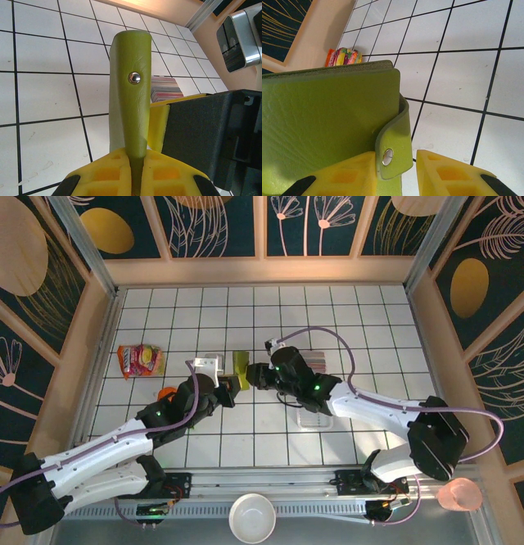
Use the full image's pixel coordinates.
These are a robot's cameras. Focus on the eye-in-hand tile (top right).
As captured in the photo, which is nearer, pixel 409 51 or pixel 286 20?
pixel 409 51

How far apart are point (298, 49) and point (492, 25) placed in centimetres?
58.2

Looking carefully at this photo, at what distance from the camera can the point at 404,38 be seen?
0.375m

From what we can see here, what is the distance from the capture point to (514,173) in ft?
0.607

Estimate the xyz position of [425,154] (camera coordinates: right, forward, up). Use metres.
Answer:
(0.016, 0.081, -0.028)

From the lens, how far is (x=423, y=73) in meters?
0.310

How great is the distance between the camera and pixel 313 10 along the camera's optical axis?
1.910 ft

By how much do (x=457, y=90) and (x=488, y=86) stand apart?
0.045 meters

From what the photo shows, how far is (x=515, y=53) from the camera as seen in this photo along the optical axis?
0.225m

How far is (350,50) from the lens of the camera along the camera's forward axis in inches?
16.78

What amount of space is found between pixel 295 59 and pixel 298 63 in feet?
0.054

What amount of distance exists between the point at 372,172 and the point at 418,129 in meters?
0.208

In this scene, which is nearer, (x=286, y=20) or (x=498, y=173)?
(x=498, y=173)

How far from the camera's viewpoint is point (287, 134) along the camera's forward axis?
0.067 meters

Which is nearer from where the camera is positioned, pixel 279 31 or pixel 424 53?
pixel 424 53

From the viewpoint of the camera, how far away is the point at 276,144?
0.227 ft

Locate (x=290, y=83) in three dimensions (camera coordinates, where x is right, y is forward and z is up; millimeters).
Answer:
(-40, 63, 6)
